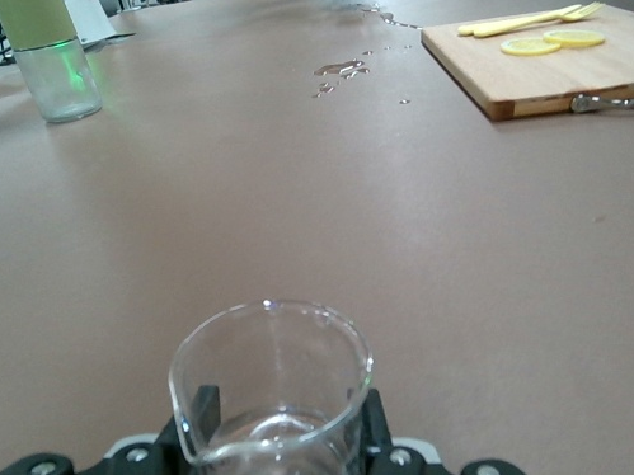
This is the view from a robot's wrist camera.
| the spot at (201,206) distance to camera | 33.7 cm |
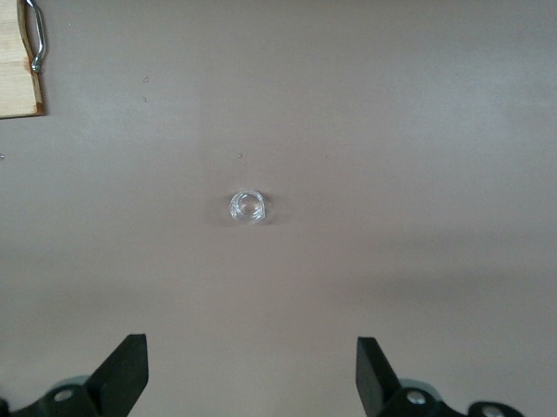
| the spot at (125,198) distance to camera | 56.3 cm |
